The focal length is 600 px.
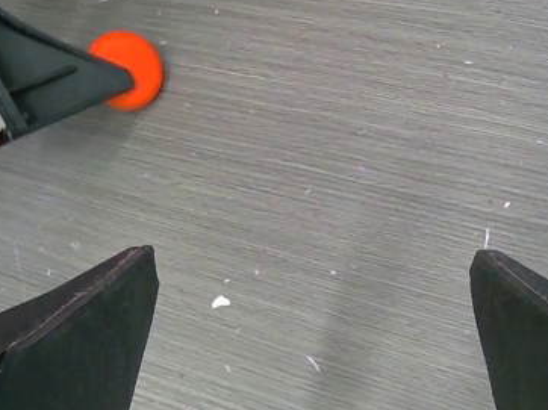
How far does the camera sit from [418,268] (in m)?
0.322

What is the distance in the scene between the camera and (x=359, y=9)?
0.377 metres

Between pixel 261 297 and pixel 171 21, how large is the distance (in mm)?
203

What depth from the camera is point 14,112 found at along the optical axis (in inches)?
12.27

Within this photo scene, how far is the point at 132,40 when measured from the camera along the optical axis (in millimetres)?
378

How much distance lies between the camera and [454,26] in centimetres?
35.6

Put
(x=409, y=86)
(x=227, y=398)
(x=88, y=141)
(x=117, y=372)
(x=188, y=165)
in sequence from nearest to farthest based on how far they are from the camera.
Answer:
(x=117, y=372), (x=227, y=398), (x=409, y=86), (x=188, y=165), (x=88, y=141)

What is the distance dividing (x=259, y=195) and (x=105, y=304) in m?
0.242

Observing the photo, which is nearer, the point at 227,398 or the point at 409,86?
the point at 227,398

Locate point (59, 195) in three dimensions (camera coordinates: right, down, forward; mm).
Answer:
(-139, -6, 398)

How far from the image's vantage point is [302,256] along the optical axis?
0.342 metres

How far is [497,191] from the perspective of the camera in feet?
1.056

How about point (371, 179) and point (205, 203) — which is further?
point (205, 203)

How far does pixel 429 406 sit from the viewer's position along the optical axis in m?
0.301

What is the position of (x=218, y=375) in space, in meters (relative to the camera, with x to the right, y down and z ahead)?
(-0.030, 0.095, 0.335)

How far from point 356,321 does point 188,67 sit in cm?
20.0

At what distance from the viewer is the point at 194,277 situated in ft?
1.168

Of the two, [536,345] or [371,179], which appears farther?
[371,179]

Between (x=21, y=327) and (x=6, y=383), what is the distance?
14 millimetres

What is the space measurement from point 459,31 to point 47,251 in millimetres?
292

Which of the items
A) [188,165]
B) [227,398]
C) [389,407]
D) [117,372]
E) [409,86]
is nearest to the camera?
[117,372]

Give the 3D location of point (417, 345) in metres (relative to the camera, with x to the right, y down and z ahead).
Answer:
(0.076, 0.074, 0.311)

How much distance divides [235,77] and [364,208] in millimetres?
123
